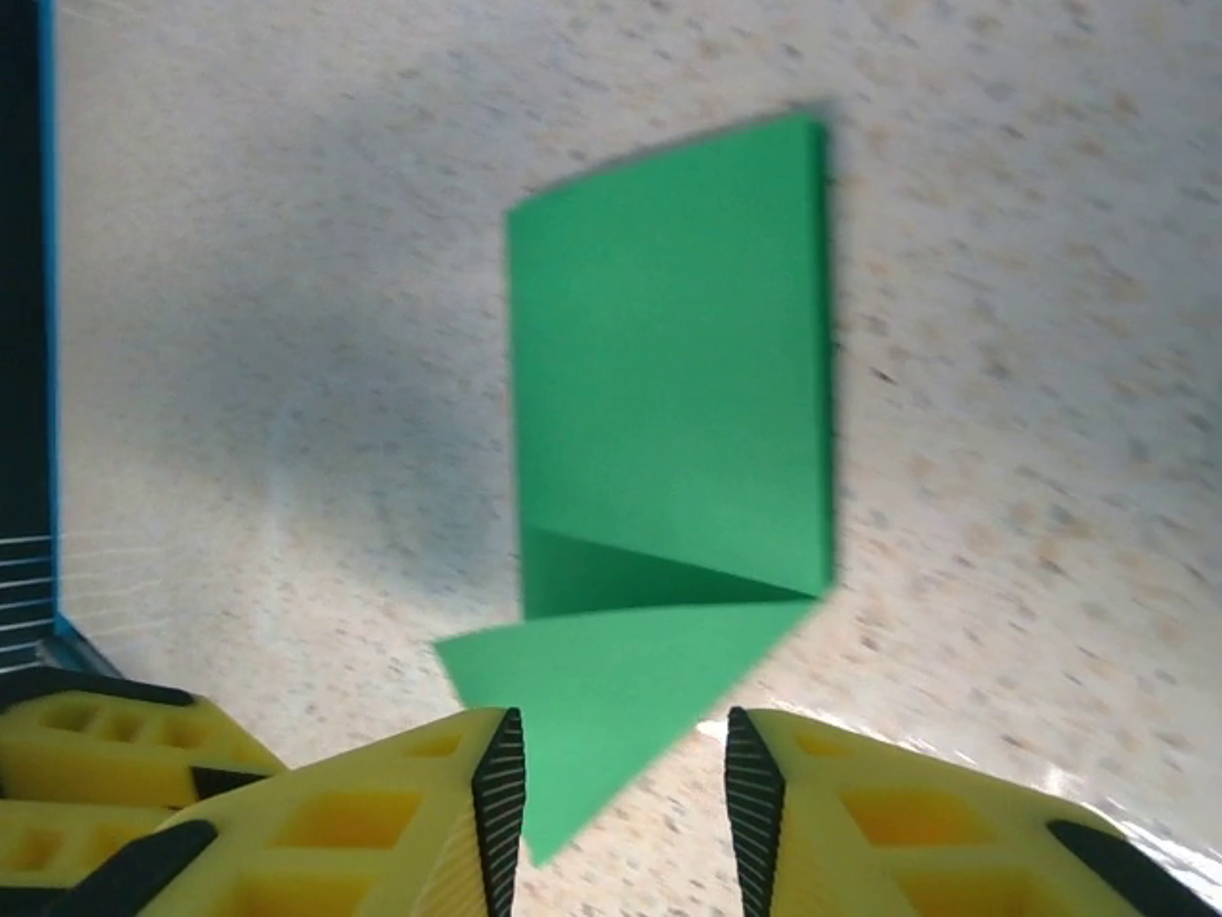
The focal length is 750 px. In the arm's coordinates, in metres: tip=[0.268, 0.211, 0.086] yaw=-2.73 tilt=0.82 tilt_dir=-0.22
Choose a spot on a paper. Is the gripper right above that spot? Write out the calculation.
Paper: at (671, 381)
Going straight down, the gripper lands at: (876, 629)
Offset right in the picture ~ -0.049 m
Offset up in the picture ~ 0.054 m
Picture right, in the arm's axes = (cos(yaw), sin(yaw)) = (cos(-2.73), sin(-2.73)) = (-0.916, -0.400)
Picture up, in the arm's axes = (-sin(yaw), cos(yaw)) = (0.400, -0.916)
Move = offset right * picture right + offset up * picture up = -0.049 * (-0.916, -0.400) + 0.054 * (0.400, -0.916) = (0.066, -0.030) m
New position = tip + move = (0.268, 0.211) + (0.066, -0.030) = (0.334, 0.181) m
Length of the move = sqrt(0.066**2 + (-0.030)**2) = 0.072 m
Lined up (within 0.02 m)? 0.072 >= 0.02, so no
